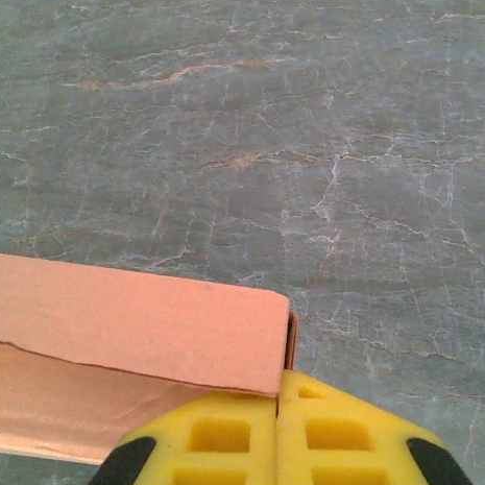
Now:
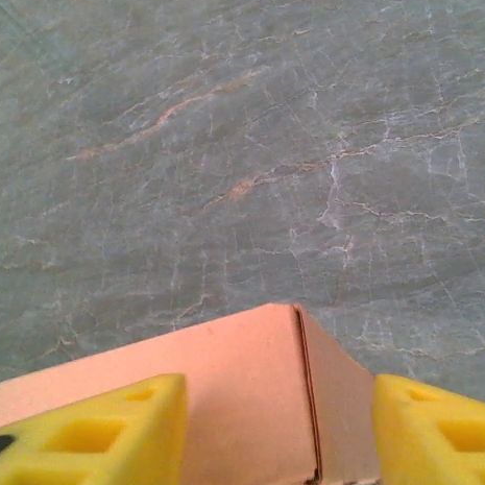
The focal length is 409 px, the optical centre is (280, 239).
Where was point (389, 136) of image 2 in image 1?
[392, 152]
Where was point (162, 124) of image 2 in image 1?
[175, 80]
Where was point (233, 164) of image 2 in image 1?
[239, 136]
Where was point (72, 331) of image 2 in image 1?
[34, 253]
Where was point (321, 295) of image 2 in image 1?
[300, 276]
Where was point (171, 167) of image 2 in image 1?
[176, 122]
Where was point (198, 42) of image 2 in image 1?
[228, 14]
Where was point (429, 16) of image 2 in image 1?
[448, 60]
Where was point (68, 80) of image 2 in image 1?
[81, 8]
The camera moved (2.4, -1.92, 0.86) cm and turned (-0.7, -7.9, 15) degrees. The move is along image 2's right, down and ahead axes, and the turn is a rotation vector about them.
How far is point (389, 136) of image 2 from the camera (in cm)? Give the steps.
Match in image 1: (392, 152)
Lens distortion: small
Corrected for the turn = (392, 152) rotated by (0.7, 7.9, -15) degrees = (426, 108)
Parallax in x = 426 - 389 = 37 px
Pixels from centre = 426 - 280 = 146 px
Depth = (focal length * move right - pixels from centre * move ahead) / parallax = (409 * 2.4 - 146 * 0.86) / 37 = (981.6 - 125.56) / 37 = 856.04 / 37 = 23.1 cm
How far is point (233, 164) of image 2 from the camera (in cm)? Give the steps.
Match in image 1: (239, 136)
Lens distortion: small
Corrected for the turn = (239, 136) rotated by (0.7, 7.9, -15) degrees = (269, 138)
Parallax in x = 269 - 233 = 36 px
Pixels from centre = 269 - 280 = -11 px
Depth = (focal length * move right - pixels from centre * move ahead) / parallax = (409 * 2.4 - (-11) * 0.86) / 36 = (981.6 - (-9.46)) / 36 = 991.06 / 36 = 27.5 cm
